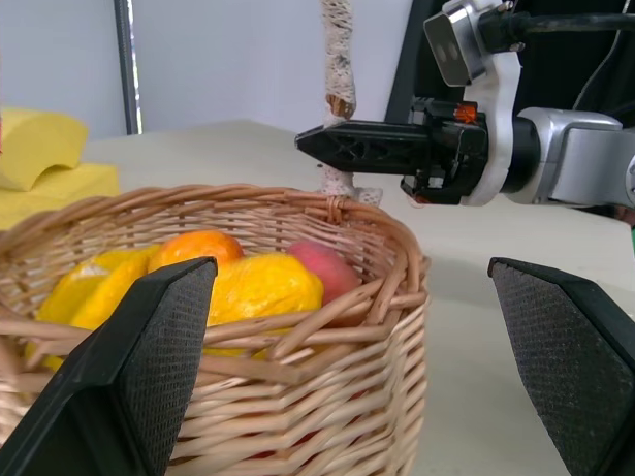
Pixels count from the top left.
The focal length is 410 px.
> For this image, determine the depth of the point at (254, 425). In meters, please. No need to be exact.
0.11 m
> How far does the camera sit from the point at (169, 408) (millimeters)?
73 mm
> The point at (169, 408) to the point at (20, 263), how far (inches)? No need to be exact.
8 in
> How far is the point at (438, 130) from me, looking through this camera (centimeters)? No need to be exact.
23 cm
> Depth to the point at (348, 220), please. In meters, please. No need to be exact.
0.25 m
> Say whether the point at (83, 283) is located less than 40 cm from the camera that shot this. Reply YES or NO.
YES
